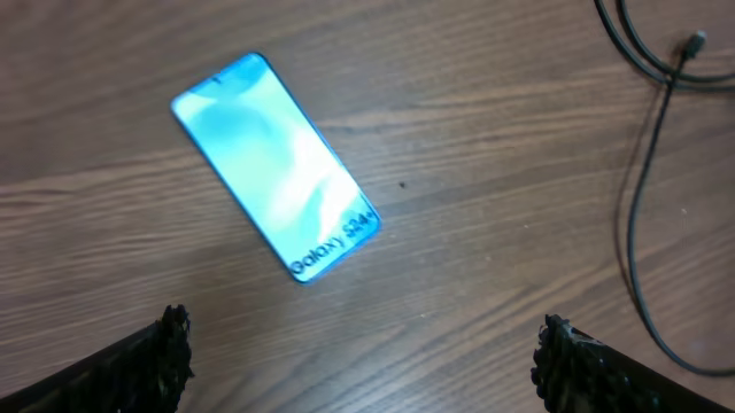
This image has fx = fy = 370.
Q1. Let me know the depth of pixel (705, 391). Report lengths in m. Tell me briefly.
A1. 0.326 m from the camera.

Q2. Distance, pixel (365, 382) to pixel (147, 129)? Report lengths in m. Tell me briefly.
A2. Best guess: 0.239 m.

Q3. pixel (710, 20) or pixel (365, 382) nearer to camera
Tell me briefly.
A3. Pixel (365, 382) is closer to the camera.

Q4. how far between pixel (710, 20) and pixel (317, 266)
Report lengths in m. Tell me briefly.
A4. approx 0.430 m

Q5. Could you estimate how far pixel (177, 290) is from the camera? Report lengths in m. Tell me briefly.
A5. That's 0.255 m.

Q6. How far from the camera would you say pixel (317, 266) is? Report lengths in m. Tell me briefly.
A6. About 0.264 m.

